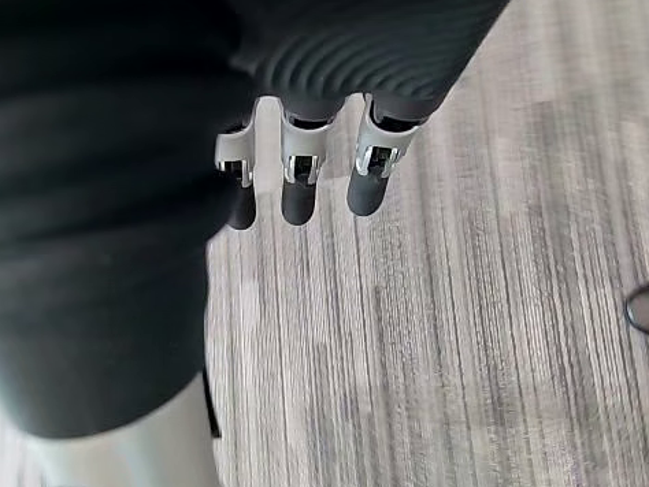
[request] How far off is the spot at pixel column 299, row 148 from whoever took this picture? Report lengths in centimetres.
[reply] I'd estimate 15 cm.
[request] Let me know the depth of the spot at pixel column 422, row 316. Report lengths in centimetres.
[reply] Roughly 63 cm from the viewpoint.
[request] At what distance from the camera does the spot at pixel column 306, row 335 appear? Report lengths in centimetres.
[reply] It's about 69 cm away.
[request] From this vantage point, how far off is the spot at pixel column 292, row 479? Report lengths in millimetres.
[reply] Close to 681 mm.
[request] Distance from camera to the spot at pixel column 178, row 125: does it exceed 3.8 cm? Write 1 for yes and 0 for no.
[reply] 1
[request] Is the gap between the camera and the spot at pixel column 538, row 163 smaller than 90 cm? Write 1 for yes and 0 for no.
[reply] 1
